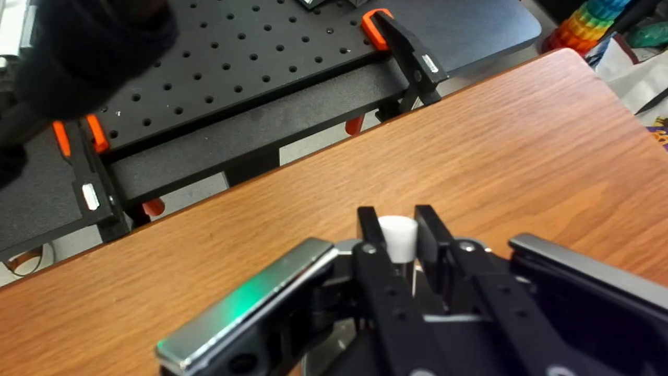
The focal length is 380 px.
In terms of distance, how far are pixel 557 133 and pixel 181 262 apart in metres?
0.310

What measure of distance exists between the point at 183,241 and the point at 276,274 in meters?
0.167

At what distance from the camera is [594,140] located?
32.2 cm

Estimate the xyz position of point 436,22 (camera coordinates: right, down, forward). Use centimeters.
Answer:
(10.2, -16.6, 38.1)

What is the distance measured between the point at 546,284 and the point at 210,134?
267 mm

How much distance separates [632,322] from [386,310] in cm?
6.1

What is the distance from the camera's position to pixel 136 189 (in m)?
0.287

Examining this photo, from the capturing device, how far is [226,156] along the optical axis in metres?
0.305

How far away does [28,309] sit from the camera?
0.230 metres

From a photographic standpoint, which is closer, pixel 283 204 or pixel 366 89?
pixel 283 204

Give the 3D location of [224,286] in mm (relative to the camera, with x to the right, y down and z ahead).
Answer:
(-71, 63, 247)

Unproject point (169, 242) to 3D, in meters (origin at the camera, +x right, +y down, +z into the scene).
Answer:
(-0.109, 0.035, 0.253)

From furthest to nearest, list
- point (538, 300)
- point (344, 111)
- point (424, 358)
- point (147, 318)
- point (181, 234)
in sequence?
point (344, 111) > point (181, 234) > point (147, 318) > point (538, 300) > point (424, 358)

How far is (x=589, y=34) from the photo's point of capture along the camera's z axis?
1.219 m

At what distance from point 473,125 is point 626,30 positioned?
1520mm

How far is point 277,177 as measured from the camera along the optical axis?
279mm

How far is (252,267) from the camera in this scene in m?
0.253

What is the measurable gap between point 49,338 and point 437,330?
0.795 feet

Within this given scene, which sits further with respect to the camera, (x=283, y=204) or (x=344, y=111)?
(x=344, y=111)

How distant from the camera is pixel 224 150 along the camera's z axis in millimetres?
307

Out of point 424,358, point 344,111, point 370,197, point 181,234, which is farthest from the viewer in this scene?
point 344,111

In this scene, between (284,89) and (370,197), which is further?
(284,89)

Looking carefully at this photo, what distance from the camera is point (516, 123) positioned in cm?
32.0
